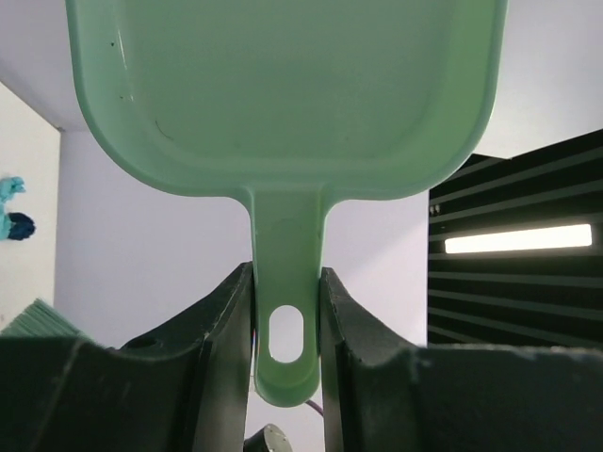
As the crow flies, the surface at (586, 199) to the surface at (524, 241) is 1.4 feet.
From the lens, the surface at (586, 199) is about 6.1 feet away.
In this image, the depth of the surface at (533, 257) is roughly 7.2 feet.
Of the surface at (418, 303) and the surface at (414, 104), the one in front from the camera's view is the surface at (414, 104).
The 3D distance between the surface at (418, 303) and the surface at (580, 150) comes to 5.3 feet.
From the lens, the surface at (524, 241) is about 7.2 feet away.
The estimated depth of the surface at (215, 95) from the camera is 0.5 feet.
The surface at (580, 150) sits 6.3 feet from the camera.
